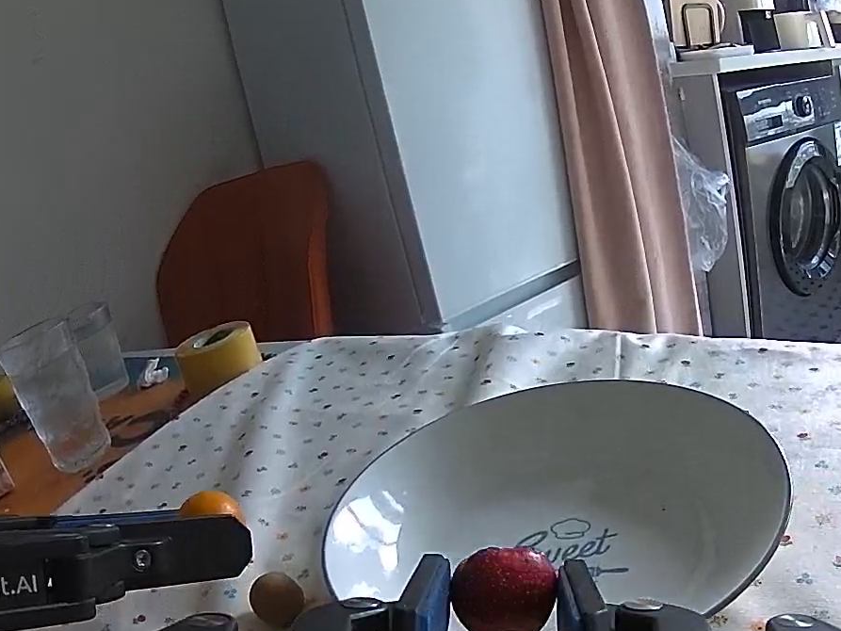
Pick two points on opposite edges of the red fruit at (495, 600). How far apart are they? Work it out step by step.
True span ≈ 2.0 cm
Edges: (467, 629), (542, 553)
Apparent span = √((542 - 467)² + (629 - 553)²) = 107 px
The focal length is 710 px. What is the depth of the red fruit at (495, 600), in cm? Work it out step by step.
Depth = focal length × true span / apparent span = 710 × 2.0 / 107 = 13.3 cm
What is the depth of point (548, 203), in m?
1.219
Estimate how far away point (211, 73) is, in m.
1.261
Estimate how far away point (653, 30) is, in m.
1.173
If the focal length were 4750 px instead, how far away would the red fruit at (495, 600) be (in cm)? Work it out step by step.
Depth = focal length × true span / apparent span = 4750 × 2.0 / 107 = 88.8 cm
